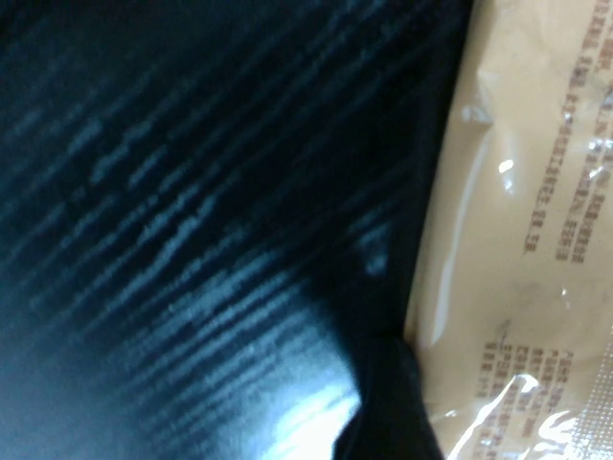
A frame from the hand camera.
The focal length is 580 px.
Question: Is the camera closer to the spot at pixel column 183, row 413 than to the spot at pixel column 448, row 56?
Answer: No

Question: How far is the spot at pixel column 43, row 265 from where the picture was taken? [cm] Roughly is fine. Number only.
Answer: 11

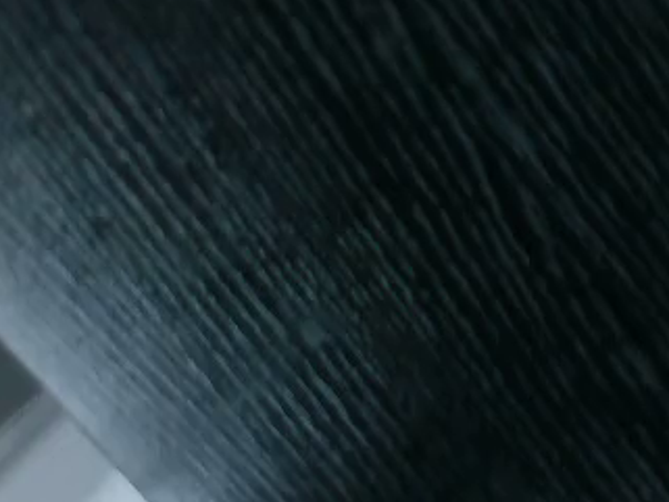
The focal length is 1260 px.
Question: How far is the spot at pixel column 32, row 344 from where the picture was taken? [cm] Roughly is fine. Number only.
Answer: 33

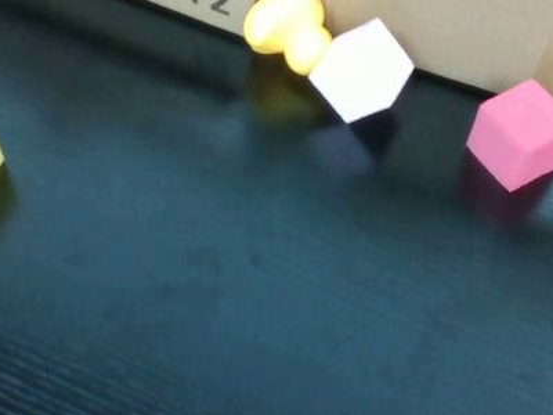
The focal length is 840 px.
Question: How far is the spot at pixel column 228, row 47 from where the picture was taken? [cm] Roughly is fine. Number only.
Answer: 50

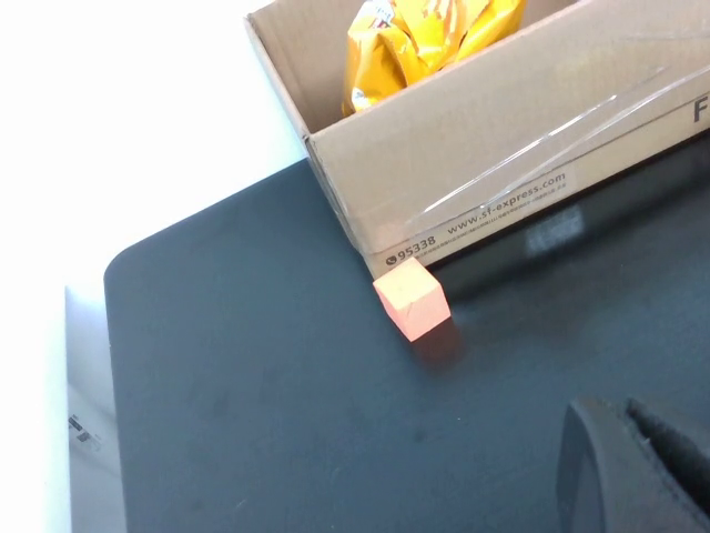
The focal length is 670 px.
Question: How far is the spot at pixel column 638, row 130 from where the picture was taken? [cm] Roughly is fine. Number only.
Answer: 48

